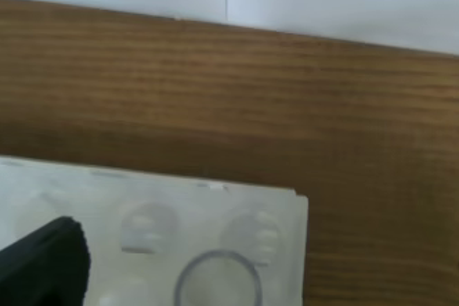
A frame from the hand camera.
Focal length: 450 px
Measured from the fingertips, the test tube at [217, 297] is 4 cm away.
